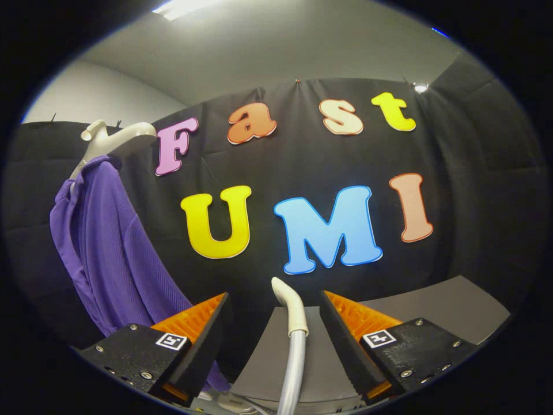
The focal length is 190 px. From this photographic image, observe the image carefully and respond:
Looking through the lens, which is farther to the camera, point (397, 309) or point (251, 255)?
point (251, 255)

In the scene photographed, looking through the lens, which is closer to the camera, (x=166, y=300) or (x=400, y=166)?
(x=166, y=300)

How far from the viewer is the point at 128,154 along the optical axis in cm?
25.7

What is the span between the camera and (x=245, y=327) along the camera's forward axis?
588mm

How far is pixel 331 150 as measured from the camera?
64.9 cm

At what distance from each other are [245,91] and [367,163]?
2.457 ft

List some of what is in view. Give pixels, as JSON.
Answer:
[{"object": "pale hanger", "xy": [113, 138]}]

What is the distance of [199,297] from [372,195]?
0.798 meters

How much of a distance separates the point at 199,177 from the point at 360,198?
2.077ft

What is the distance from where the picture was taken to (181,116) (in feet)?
2.628

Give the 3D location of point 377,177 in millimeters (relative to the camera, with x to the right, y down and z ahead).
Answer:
(357, -126, 595)

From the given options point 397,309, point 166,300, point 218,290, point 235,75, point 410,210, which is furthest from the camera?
point 235,75

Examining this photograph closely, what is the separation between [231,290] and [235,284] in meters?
0.035

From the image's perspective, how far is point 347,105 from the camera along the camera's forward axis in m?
0.659

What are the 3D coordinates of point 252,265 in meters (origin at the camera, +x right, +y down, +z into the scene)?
(-0.086, 0.239, 0.648)

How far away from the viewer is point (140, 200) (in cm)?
74.7

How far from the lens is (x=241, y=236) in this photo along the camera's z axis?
675mm

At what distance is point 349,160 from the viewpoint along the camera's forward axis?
627mm
